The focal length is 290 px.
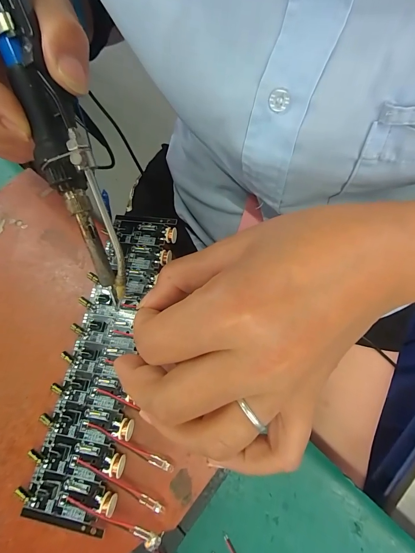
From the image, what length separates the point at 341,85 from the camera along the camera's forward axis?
14.6 cm

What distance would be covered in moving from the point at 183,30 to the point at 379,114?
118mm

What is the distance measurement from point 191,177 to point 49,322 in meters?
0.222

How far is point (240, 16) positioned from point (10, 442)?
258mm

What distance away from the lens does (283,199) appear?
0.208 meters

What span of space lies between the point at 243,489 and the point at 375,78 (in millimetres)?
225

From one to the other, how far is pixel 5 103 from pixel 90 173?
46 mm

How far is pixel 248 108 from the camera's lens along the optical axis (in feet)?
0.575

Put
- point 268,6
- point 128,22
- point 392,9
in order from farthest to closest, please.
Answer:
1. point 128,22
2. point 268,6
3. point 392,9

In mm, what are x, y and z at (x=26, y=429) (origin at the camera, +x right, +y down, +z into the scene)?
(-95, 80, 154)

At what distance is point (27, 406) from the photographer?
158mm

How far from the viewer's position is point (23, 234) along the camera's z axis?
199 mm

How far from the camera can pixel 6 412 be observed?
157mm

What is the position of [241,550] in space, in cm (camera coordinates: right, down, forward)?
(1.9, 14.9, 15.9)

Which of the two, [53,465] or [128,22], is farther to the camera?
[128,22]

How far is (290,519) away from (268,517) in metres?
0.012

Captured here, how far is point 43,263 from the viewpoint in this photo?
0.190 meters

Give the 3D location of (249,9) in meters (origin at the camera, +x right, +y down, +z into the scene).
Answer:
(0.022, -0.144, 0.158)

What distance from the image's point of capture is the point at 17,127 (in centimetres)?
14.3

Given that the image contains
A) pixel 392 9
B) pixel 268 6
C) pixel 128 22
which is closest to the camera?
pixel 392 9

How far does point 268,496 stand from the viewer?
0.169 m

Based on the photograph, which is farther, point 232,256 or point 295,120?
point 295,120

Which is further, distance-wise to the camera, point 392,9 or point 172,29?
point 172,29
